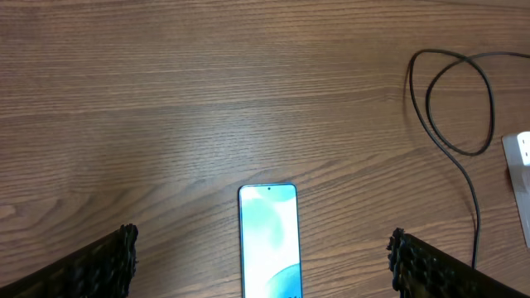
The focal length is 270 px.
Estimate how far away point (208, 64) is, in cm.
34.1
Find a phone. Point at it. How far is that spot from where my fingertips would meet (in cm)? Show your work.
Where the fingertips would meet: pixel (262, 244), depth ≈ 9.5 cm
Phone: pixel (271, 264), depth ≈ 32.8 cm
Forward = object depth - fingertip depth = 32.8 - 9.5 = 23.3 cm
Right of the fingertips ≈ 0.8 cm
Down from the fingertips ≈ 10.7 cm
Distance = √(forward² + right² + down²) = √(23.3² + 0.8² + 10.7²) = 25.7 cm
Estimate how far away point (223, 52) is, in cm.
34.9
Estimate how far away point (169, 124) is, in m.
0.319
